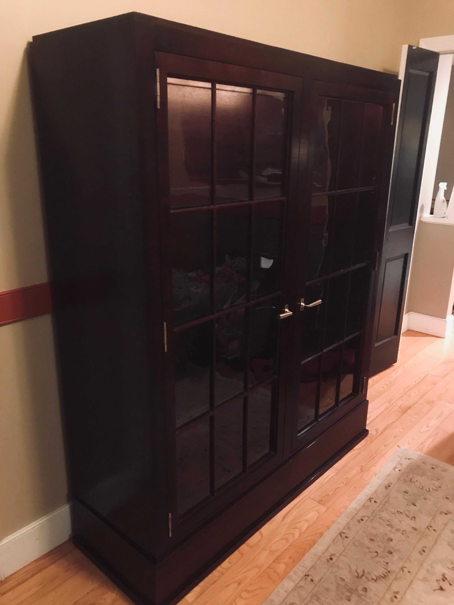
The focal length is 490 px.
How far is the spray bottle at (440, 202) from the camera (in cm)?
387.9
